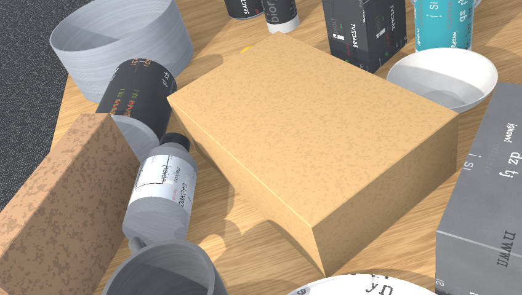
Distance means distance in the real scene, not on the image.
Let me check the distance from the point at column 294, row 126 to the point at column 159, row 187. roughly 4.8 inches
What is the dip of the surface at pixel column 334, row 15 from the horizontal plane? roughly 90°
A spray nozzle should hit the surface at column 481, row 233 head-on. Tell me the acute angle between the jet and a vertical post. roughly 0°
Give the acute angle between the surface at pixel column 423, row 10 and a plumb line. roughly 0°
